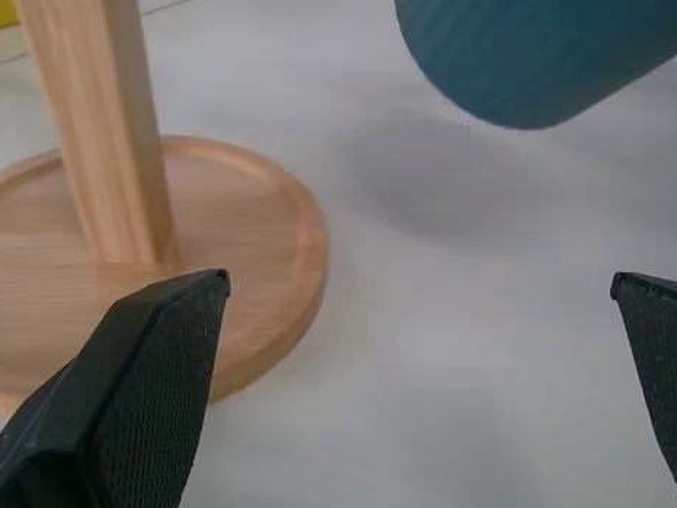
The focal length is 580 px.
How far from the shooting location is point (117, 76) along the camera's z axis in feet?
0.500

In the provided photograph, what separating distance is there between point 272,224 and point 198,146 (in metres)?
0.057

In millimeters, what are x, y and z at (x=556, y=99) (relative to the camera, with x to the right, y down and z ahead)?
(73, -52, 186)

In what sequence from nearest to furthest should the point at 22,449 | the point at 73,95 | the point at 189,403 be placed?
the point at 22,449 → the point at 189,403 → the point at 73,95

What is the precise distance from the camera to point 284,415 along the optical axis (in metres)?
0.168

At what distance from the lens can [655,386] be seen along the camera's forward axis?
0.289 ft

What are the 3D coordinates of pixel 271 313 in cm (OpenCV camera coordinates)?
(-2.1, 1.9, 18.3)

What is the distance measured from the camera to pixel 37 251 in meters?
0.199

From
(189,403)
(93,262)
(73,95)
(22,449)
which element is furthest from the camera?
(93,262)

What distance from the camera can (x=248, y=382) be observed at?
0.575 feet

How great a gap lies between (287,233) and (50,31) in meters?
0.099

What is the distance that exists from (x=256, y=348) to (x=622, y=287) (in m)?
0.109

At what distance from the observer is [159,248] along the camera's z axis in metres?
0.195

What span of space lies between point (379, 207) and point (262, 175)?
0.163 feet

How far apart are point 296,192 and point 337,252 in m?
0.029

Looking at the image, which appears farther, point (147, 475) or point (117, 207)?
point (117, 207)

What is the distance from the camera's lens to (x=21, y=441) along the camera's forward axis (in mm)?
60

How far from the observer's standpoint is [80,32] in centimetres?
14.2

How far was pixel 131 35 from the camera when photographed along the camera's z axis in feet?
0.506

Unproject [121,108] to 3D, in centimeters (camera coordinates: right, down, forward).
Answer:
(-5.9, -4.0, 15.9)

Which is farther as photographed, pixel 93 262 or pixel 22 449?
pixel 93 262

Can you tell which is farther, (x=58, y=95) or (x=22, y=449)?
(x=58, y=95)
